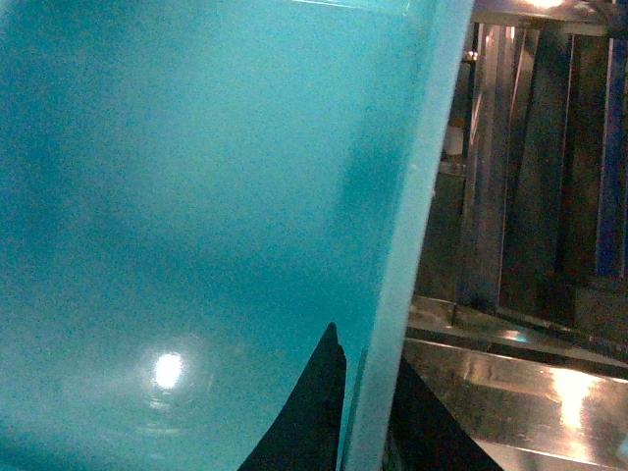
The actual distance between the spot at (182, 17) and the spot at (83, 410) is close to 0.168 m.
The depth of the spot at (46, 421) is 0.152 m.
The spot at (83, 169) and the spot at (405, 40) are 0.146 m apart.
